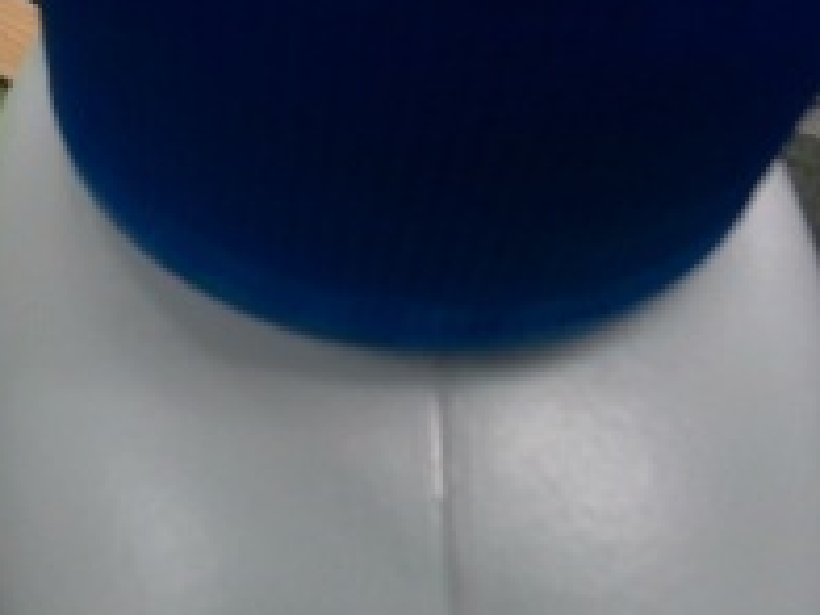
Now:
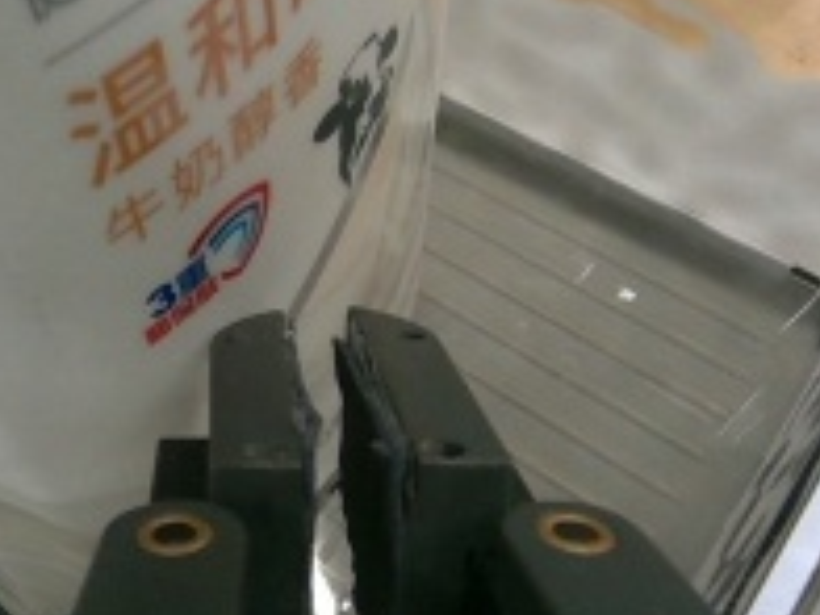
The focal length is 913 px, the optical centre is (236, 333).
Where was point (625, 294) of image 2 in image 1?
hidden
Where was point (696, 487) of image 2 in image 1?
out of view
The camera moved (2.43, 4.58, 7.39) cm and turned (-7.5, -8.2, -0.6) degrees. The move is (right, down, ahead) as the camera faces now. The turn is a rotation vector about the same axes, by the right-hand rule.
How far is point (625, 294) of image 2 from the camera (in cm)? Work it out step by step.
Match in image 1: hidden, so can't triangulate
Depth ≈ 18.8 cm
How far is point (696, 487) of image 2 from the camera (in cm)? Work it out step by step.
Match in image 1: out of view, so can't triangulate
Depth ≈ 16.8 cm
